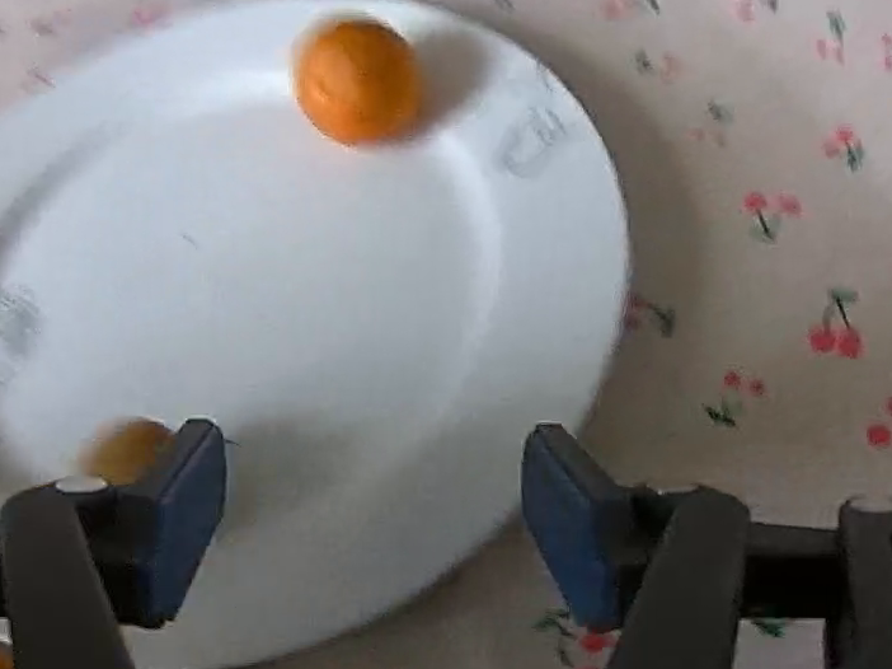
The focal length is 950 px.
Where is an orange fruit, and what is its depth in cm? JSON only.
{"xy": [353, 68], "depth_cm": 24.0}
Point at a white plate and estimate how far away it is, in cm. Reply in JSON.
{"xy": [149, 241], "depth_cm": 25.5}
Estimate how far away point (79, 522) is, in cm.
8.8
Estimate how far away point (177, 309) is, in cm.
23.8
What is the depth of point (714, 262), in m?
0.216
